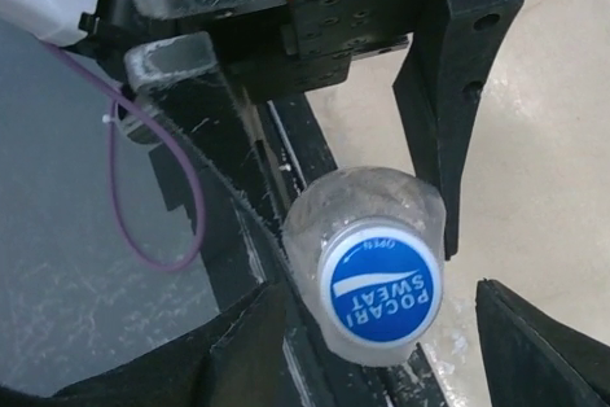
Relative to the camera, the blue-and-white bottle cap located at (381, 285) sits at a depth of 0.13 meters.
The breadth of the blue-and-white bottle cap located at (381, 285) is about 0.03 meters.
